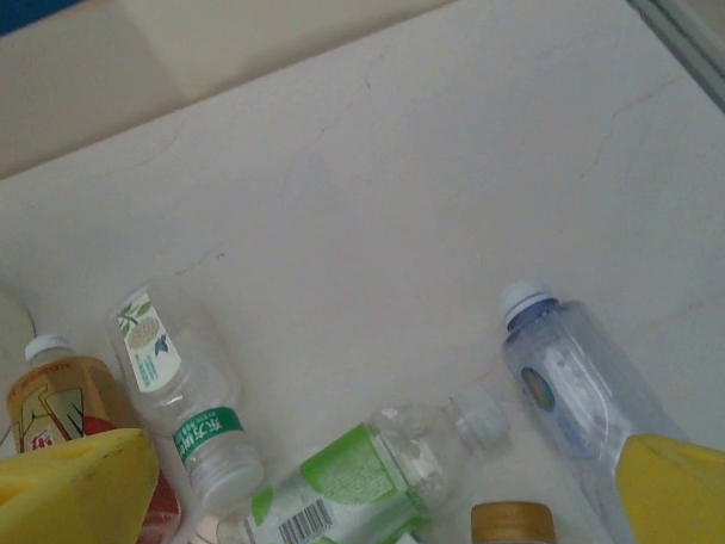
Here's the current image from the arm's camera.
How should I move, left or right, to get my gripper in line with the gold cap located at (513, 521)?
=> Right
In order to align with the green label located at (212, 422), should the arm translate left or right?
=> Left
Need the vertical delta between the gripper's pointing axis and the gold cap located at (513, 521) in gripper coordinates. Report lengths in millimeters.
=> Down 125mm
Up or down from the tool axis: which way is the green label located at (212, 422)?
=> Down
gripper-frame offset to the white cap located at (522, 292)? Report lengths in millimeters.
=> Right 79mm; down 51mm; forward 169mm
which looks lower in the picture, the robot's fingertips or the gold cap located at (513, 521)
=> The gold cap located at (513, 521)
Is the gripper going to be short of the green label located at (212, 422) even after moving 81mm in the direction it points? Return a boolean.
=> True
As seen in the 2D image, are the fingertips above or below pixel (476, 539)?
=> Above
